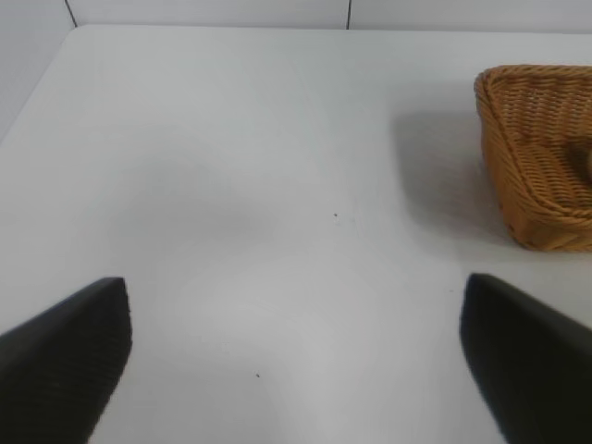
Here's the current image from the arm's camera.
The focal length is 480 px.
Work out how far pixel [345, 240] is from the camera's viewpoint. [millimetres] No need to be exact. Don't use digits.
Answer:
Four hundred forty-seven millimetres.
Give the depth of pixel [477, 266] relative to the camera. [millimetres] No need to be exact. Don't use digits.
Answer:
Four hundred thirty-two millimetres.
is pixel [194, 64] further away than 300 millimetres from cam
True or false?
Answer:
True.
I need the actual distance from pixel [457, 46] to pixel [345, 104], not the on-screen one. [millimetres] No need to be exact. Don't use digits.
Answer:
Two hundred seven millimetres.
